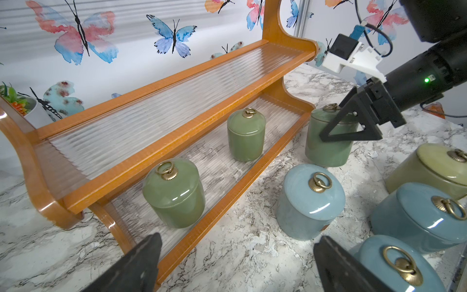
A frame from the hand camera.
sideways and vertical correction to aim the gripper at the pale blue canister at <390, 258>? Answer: 16 cm to the right, 8 cm down
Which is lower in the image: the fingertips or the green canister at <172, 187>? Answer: the fingertips
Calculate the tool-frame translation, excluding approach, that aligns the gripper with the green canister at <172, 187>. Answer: 8 cm to the left, 5 cm down
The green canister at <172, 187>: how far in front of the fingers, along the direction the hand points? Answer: 10 cm
